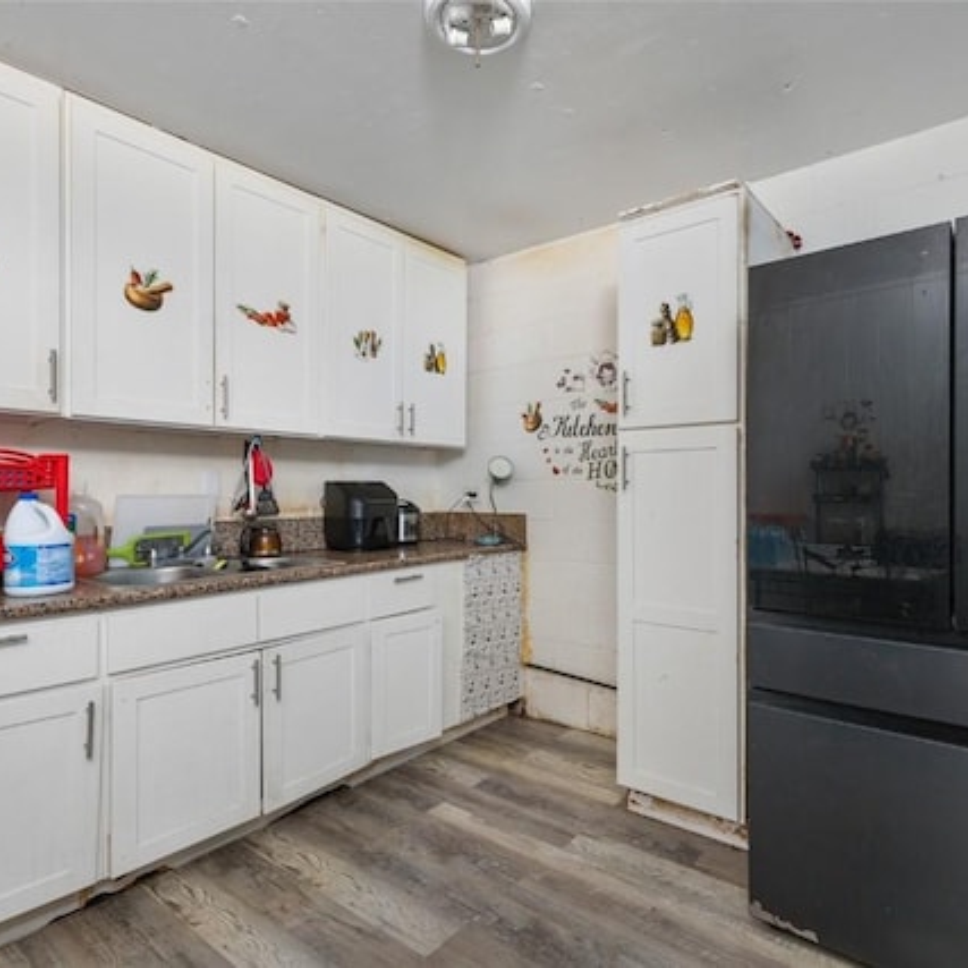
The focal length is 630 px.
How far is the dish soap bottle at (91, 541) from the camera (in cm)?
213.3
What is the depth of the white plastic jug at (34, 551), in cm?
170.8
